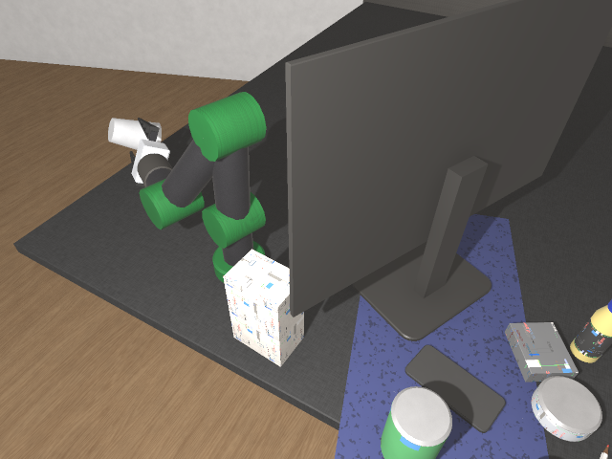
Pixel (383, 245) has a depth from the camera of 25.5 in.
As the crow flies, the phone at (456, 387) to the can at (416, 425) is 6.8 in.
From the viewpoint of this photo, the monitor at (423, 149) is 22.1 in away.
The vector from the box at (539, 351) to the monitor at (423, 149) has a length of 15.5 in.
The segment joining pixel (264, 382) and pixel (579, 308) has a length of 22.5 in.
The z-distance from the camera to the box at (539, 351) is 27.7 in.
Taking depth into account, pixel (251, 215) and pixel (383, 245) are 9.1 in apart.
